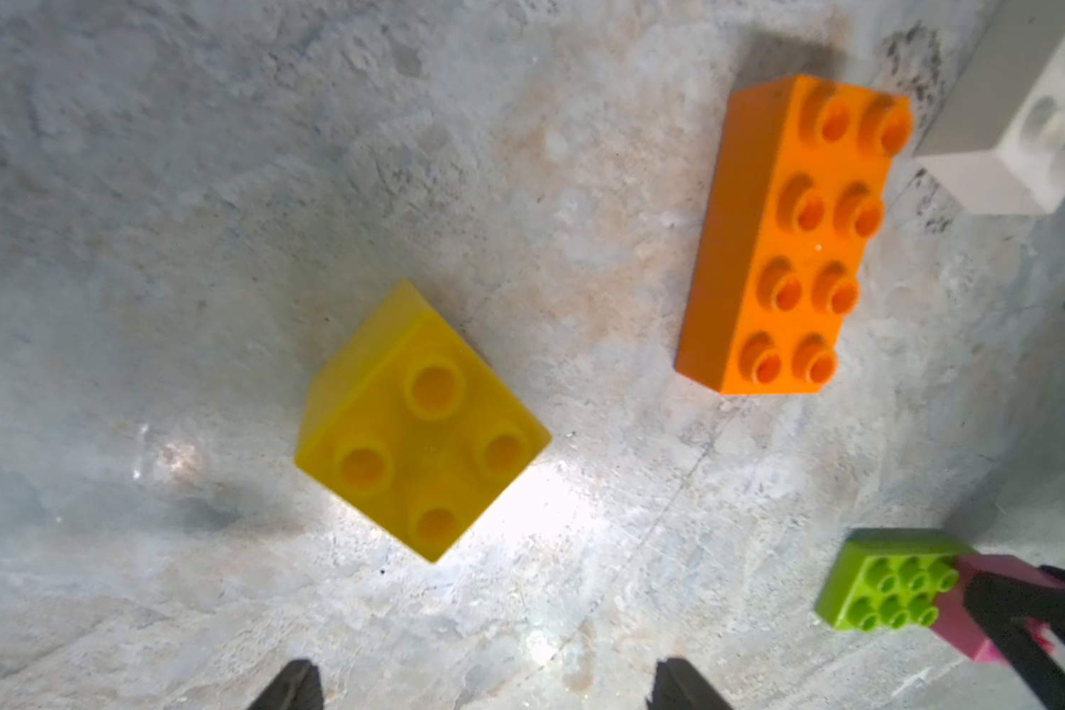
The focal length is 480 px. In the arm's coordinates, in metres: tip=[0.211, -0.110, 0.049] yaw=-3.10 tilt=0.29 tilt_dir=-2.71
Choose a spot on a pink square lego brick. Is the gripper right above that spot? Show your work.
Pink square lego brick: at (958, 629)
Going straight down, the gripper lands at: (447, 546)
Offset right in the image ≈ 0.197 m
Offset up in the image ≈ -0.062 m
Image right, in the arm's axes = (cos(yaw), sin(yaw)) = (cos(-3.10), sin(-3.10)) = (-0.999, -0.042)
Image up, in the arm's axes = (-sin(yaw), cos(yaw)) = (0.042, -0.999)
Move = offset right * image right + offset up * image up = 0.197 * (-0.999, -0.042) + (-0.062) * (0.042, -0.999) = (-0.199, 0.054) m
New position = tip + move = (0.211, -0.110) + (-0.199, 0.054) = (0.012, -0.056) m
Distance to move = sqrt((-0.199)^2 + 0.054^2) = 0.206 m
Lined up (within 0.02 m)? 0.206 >= 0.02, so no
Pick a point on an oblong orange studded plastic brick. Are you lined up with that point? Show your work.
Oblong orange studded plastic brick: at (815, 135)
Going straight down, the gripper lands at: (447, 546)
Offset right in the image ≈ 0.074 m
Offset up in the image ≈ 0.094 m
Image right, in the arm's axes = (cos(yaw), sin(yaw)) = (cos(-3.10), sin(-3.10)) = (-0.999, -0.042)
Image up, in the arm's axes = (-sin(yaw), cos(yaw)) = (0.042, -0.999)
Move = offset right * image right + offset up * image up = 0.074 * (-0.999, -0.042) + 0.094 * (0.042, -0.999) = (-0.070, -0.097) m
New position = tip + move = (0.211, -0.110) + (-0.070, -0.097) = (0.141, -0.207) m
Distance to move = sqrt((-0.070)^2 + (-0.097)^2) = 0.120 m
Lined up (within 0.02 m)? 0.120 >= 0.02, so no
